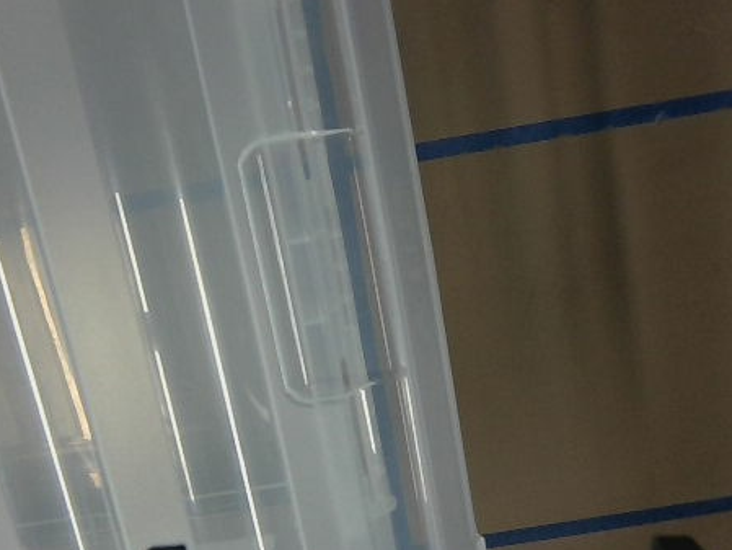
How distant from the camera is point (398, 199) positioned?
238 millimetres

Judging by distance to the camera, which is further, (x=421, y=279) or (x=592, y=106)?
(x=592, y=106)

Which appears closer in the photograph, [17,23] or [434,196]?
[17,23]

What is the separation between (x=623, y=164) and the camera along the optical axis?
16.35 inches

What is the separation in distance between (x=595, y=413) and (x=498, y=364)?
0.066 m

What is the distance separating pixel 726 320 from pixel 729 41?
153 millimetres

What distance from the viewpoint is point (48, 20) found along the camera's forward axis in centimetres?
33.7

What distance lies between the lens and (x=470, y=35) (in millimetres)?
400

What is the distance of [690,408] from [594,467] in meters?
0.066

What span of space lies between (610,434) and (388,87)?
11.86 inches

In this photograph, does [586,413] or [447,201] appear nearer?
[447,201]

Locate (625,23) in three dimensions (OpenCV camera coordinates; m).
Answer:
(0.136, -0.132, 0.400)

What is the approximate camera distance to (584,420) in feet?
1.463

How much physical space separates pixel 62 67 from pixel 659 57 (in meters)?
0.300

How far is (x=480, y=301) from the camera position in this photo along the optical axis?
1.409 ft

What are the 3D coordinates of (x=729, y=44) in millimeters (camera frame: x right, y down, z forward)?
(192, -122, 403)

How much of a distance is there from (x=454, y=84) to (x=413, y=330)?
0.202 metres

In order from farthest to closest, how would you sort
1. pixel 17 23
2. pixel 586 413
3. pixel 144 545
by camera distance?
1. pixel 586 413
2. pixel 144 545
3. pixel 17 23

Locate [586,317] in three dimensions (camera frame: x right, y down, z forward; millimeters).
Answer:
(125, 24, 433)

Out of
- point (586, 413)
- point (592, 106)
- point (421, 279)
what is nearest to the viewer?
point (421, 279)

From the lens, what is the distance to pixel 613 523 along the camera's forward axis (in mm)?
460

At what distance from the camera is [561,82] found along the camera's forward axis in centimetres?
40.6

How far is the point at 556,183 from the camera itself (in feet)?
1.368
